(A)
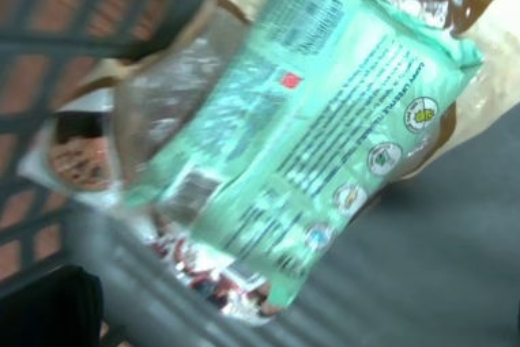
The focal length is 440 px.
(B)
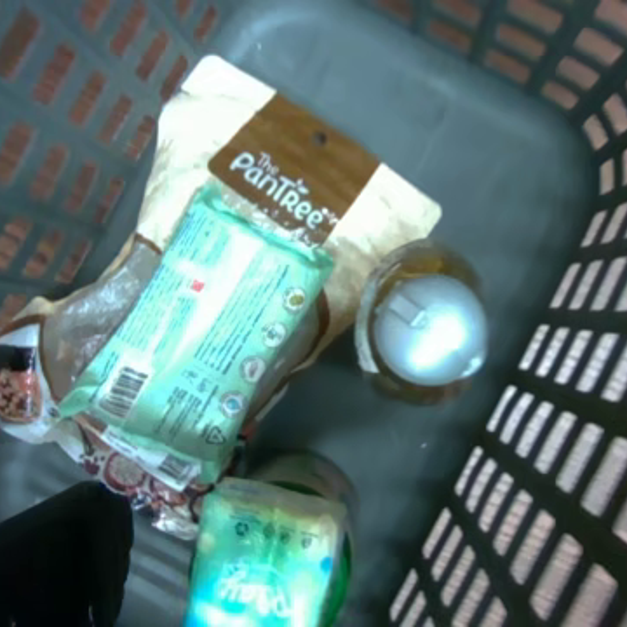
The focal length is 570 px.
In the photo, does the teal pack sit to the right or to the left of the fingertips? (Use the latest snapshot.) Left.
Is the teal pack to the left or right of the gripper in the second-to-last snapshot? Right.
